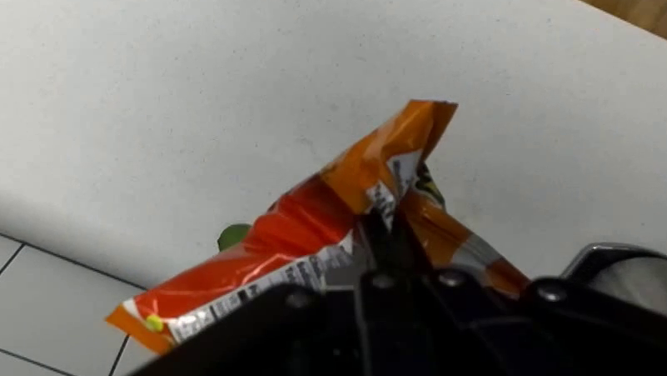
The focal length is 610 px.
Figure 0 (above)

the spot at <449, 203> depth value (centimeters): 85.6
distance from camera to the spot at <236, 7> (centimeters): 73.1
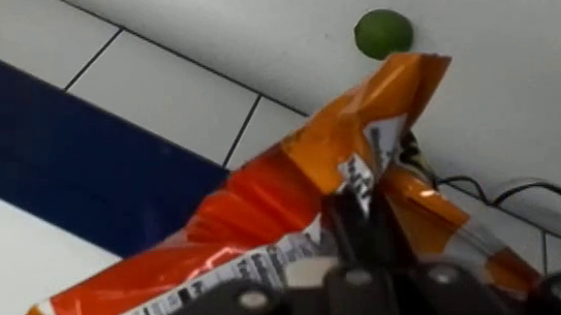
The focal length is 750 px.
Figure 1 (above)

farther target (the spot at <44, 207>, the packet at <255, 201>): spot at <44, 207>
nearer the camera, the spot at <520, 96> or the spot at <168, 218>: spot at <168, 218>
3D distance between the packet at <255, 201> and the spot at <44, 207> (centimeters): 13.2
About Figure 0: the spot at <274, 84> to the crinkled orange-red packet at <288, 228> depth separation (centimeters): 60.5
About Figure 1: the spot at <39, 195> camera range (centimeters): 27.7
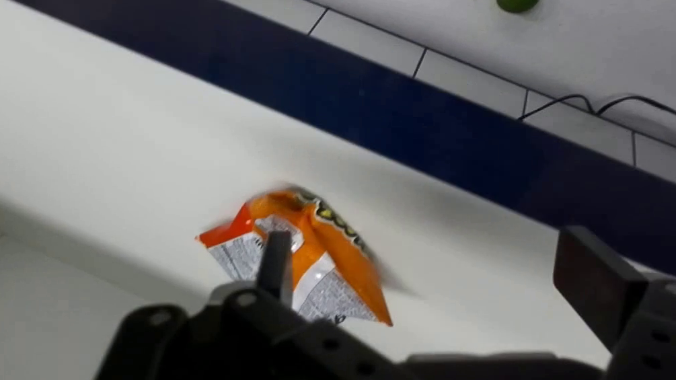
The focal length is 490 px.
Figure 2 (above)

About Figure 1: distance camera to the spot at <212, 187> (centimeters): 31.8
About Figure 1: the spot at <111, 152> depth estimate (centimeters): 31.0
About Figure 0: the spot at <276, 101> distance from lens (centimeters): 78.6
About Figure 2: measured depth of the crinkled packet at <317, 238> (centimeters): 29.4
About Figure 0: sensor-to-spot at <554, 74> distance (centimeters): 77.2
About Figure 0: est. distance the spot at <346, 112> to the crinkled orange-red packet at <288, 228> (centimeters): 63.3
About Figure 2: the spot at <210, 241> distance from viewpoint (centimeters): 34.4
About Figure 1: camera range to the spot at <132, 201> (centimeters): 29.3
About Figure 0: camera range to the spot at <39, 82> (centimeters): 77.4
